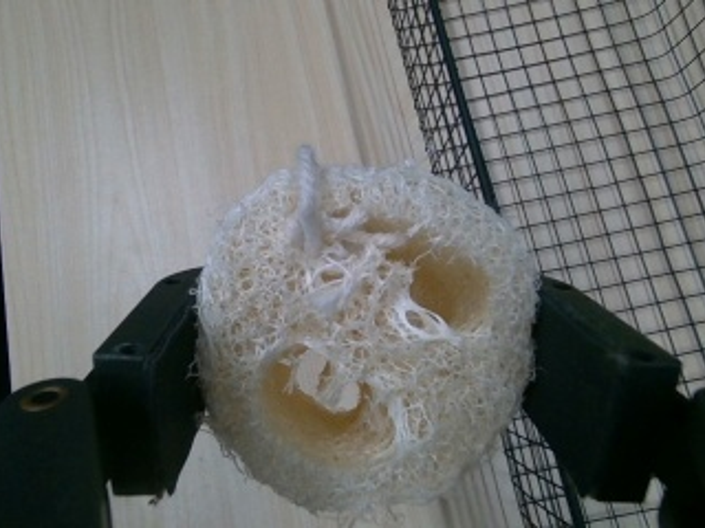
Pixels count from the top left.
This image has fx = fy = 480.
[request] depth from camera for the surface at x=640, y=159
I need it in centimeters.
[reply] 26.9 centimeters
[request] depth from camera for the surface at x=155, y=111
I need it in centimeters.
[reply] 27.0 centimeters
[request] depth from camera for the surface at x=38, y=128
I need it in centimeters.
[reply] 26.6 centimeters
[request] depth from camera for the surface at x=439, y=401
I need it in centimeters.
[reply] 7.8 centimeters
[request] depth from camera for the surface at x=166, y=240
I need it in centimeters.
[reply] 25.6 centimeters
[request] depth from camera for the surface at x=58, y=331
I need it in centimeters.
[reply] 24.4 centimeters
